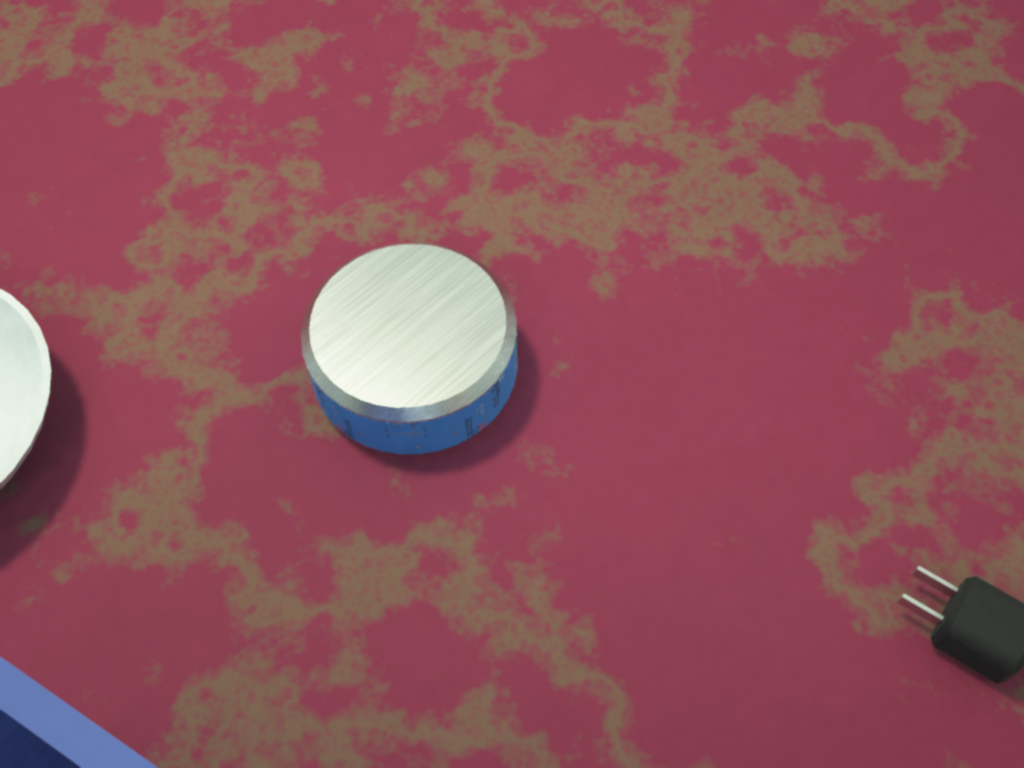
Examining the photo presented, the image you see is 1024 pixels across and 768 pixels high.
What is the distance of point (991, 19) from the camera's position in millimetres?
568

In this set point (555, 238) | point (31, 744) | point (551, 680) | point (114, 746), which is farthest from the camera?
point (555, 238)

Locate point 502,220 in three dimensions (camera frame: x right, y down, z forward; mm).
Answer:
(-4, -74, 505)

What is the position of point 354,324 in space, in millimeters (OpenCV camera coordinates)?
(-62, -23, 434)

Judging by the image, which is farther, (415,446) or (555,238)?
(555,238)

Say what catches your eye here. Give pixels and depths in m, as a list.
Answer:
- can [411,348]: 0.428 m

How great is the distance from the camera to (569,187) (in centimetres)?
51.4

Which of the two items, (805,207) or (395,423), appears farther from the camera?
(805,207)

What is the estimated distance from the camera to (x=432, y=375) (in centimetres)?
42.2

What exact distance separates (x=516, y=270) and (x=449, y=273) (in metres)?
0.052

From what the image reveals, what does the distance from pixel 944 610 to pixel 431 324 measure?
218 mm

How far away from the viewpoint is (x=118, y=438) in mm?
449

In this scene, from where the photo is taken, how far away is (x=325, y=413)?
44.6 cm

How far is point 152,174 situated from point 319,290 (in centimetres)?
13.4

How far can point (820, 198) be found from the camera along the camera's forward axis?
0.509 metres

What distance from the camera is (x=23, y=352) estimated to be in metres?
0.450

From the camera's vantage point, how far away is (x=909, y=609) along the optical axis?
399 mm

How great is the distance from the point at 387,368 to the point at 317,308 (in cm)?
4.1
